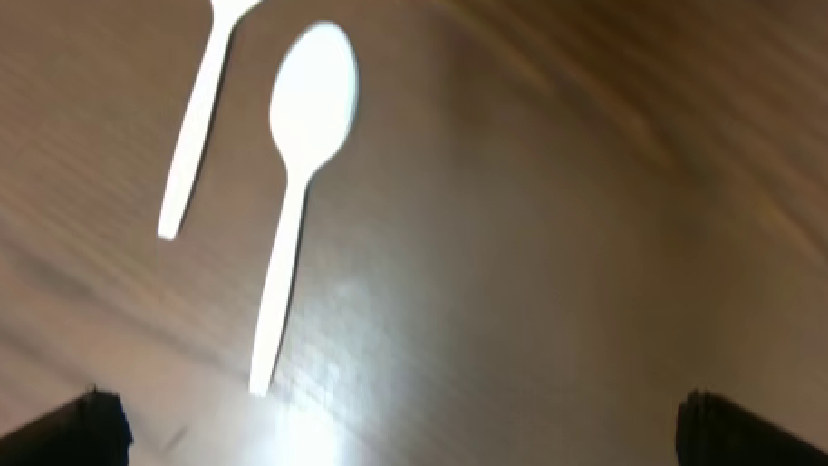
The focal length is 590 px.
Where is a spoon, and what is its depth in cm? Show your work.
Position in the image: (316, 82)
Edge pixels: (253, 341), (332, 25)
Apparent size = √((332 − 253)² + (341 − 25)²) = 326 px
Physical size ≈ 15.1 cm
Depth = focal length × physical size / apparent size = 590 × 15.1 / 326 = 27.3 cm
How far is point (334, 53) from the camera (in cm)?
26.3
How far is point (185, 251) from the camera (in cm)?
27.9
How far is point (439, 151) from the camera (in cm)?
26.3
